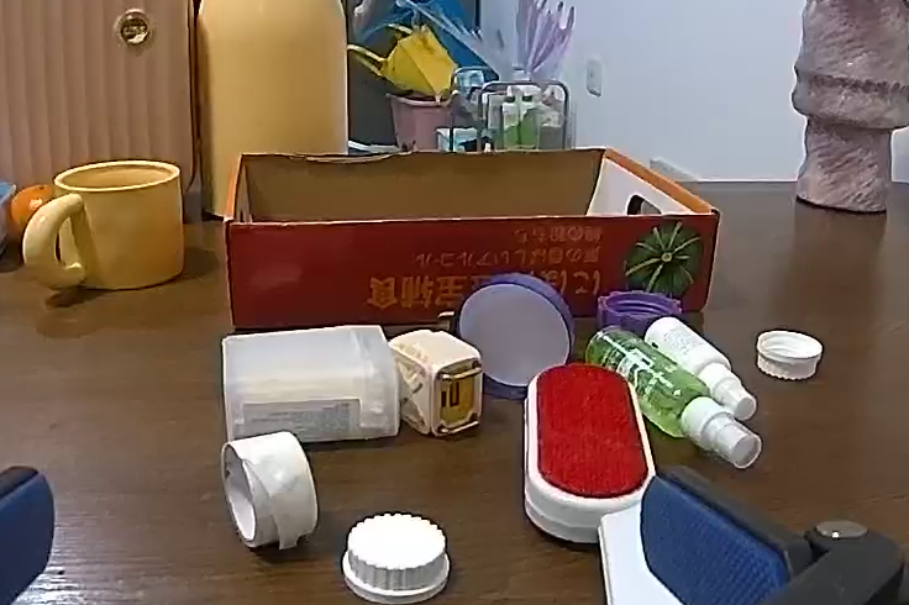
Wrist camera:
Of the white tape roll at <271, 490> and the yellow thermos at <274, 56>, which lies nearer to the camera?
It looks like the white tape roll is nearer.
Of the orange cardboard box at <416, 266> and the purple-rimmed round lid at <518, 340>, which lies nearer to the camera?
It looks like the purple-rimmed round lid is nearer.
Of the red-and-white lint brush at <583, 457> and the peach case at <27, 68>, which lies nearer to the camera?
It looks like the red-and-white lint brush is nearer.
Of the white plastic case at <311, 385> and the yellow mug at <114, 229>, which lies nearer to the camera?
It looks like the white plastic case is nearer.
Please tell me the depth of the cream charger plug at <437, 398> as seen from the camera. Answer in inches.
It's 17.5 in away.
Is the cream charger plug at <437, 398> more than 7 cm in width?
Nope.
